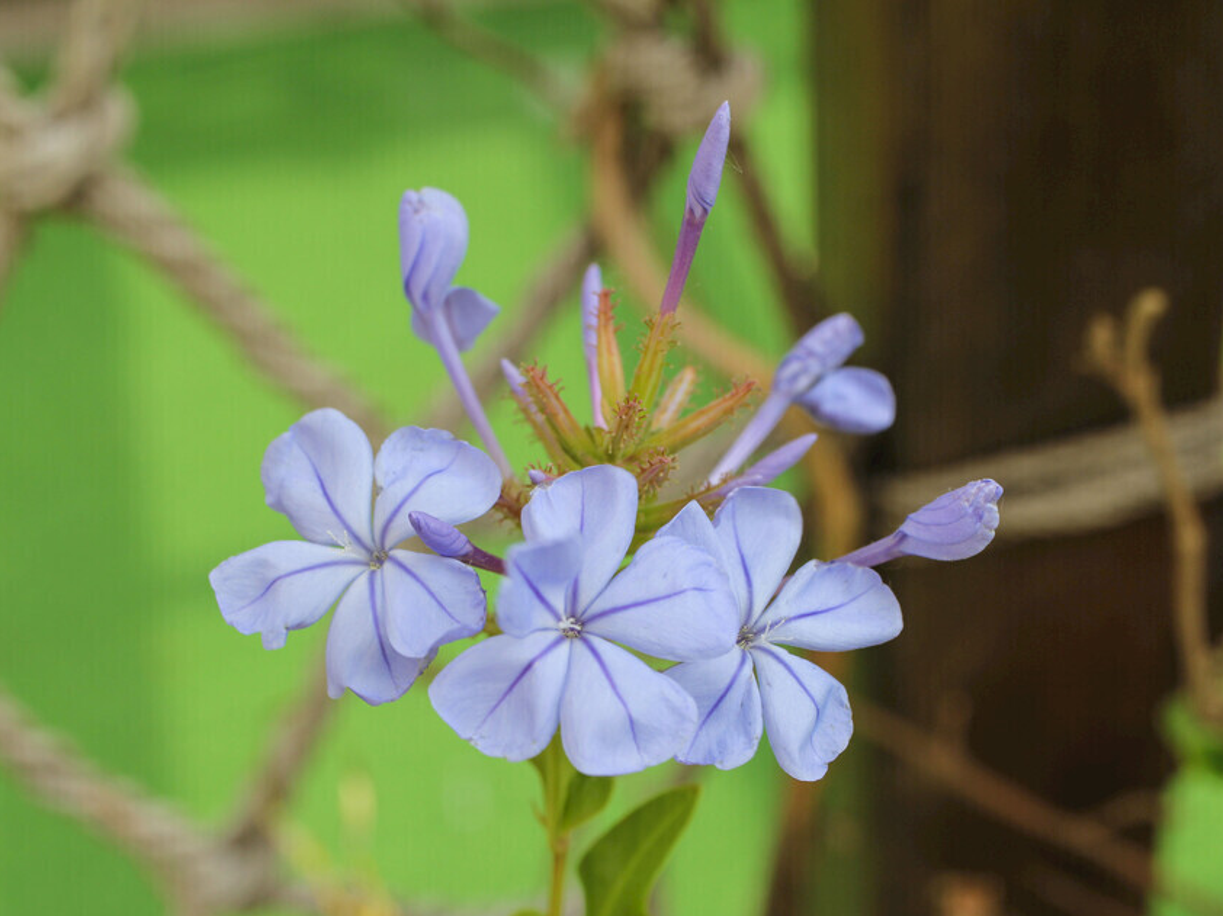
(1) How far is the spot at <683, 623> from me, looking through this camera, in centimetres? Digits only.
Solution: 18.7
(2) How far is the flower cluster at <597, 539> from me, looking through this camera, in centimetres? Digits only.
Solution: 19.0
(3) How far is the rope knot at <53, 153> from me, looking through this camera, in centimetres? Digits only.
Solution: 37.3
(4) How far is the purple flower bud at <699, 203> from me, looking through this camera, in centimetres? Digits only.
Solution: 20.8
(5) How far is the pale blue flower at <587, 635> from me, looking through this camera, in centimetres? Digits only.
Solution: 19.3
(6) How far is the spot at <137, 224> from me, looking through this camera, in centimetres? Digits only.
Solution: 38.0
